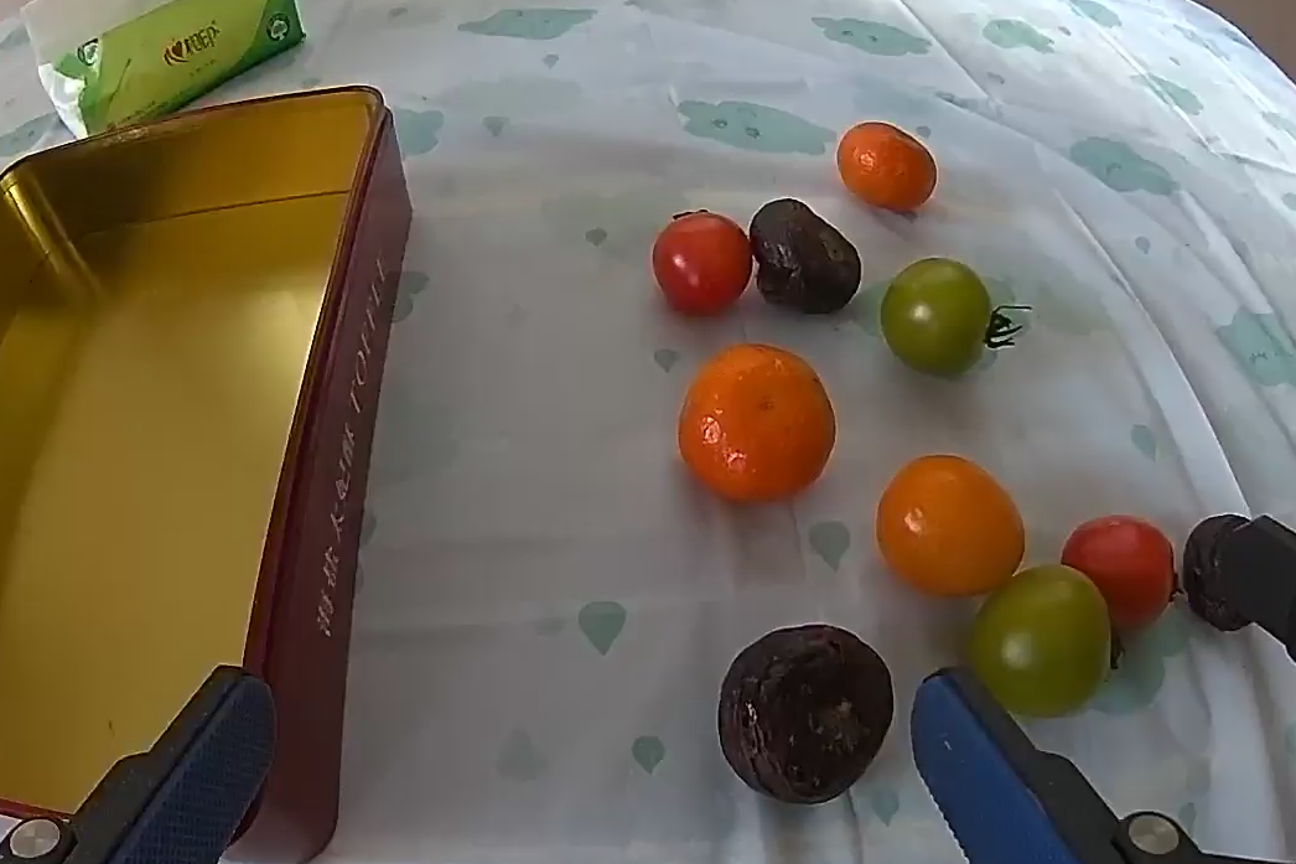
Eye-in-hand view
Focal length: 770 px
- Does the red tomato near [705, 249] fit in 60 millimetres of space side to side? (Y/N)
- Y
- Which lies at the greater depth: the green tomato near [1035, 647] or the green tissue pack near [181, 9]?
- the green tissue pack
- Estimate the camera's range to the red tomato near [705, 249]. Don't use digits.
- two hundred twenty-one millimetres
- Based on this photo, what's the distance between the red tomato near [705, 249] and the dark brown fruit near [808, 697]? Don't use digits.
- one hundred thirty-four millimetres
